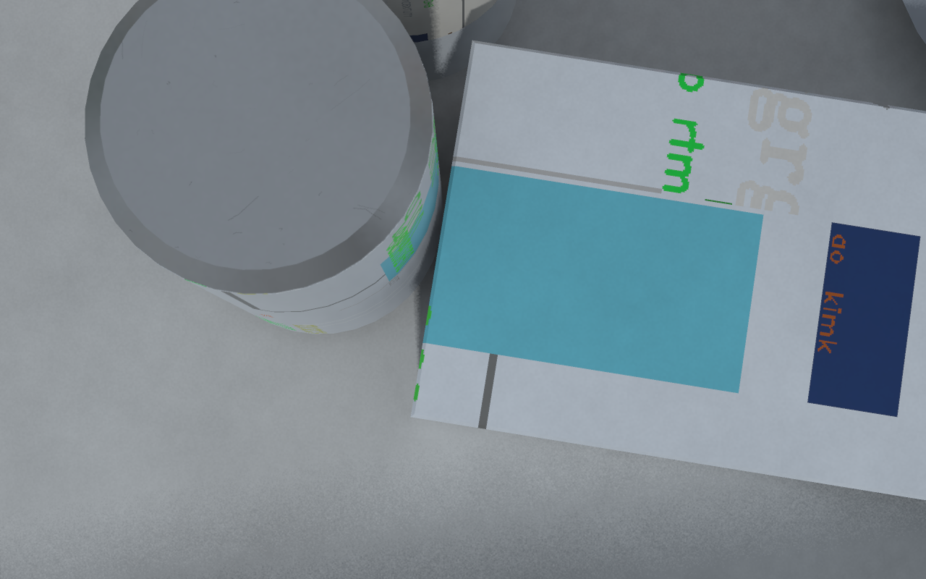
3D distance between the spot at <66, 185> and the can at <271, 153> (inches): 5.7
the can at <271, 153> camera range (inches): 9.9
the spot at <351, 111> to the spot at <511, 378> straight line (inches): 3.2
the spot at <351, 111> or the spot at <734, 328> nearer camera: spot at <351, 111>
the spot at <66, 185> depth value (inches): 14.8
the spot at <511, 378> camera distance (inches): 12.1
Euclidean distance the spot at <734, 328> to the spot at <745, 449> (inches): 1.1
